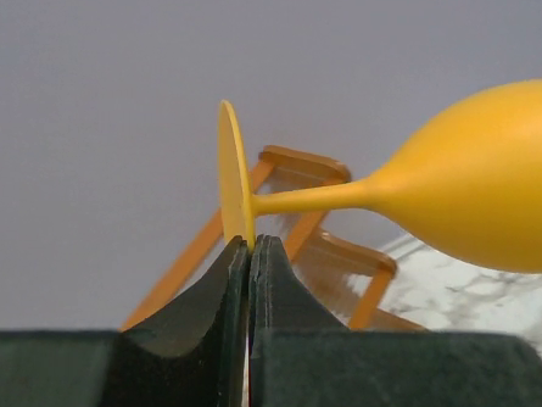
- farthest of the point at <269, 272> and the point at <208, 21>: The point at <208, 21>.
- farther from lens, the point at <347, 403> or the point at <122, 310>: The point at <122, 310>.
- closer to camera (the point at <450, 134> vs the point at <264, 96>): The point at <450, 134>.
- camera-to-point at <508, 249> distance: 0.164 m.
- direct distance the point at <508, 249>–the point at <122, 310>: 0.553 m.
